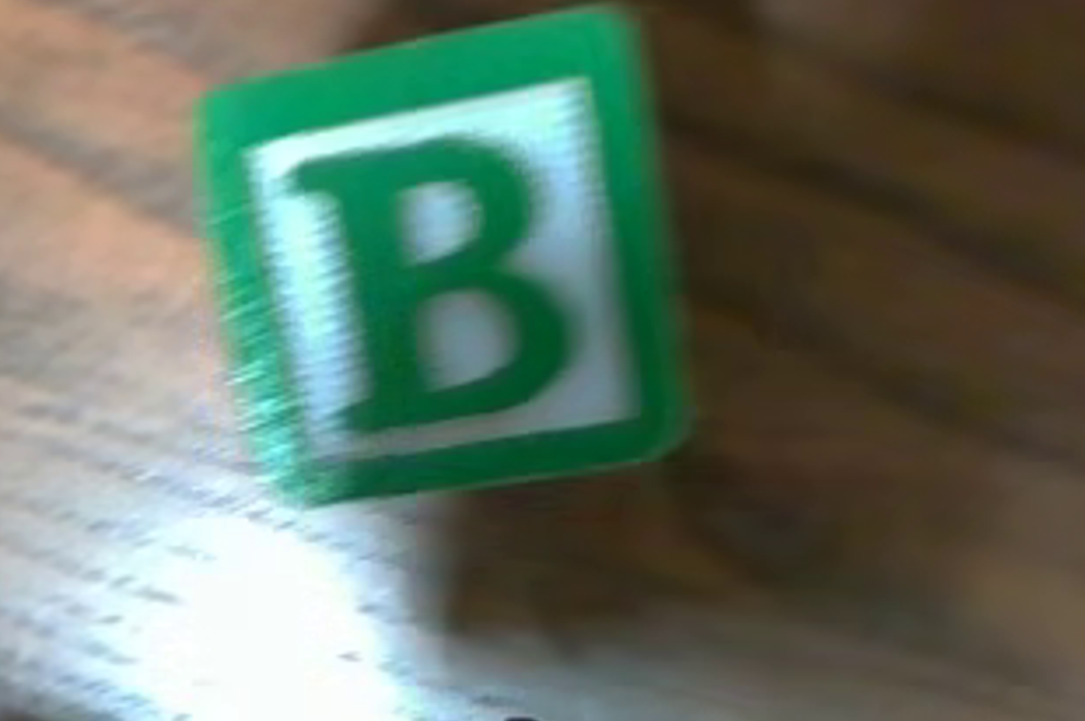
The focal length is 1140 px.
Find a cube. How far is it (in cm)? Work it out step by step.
Location: (435, 204)
Edges: (409, 47), (481, 486)
Apparent span = sqrt((481 - 409)^2 + (486 - 47)^2) = 445 px
True span ≈ 3.0 cm
Distance = focal length * true span / apparent span = 1140 * 3.0 / 445 = 7.7 cm
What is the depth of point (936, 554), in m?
0.104
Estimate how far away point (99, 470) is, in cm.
11.6
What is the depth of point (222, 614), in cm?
11.7
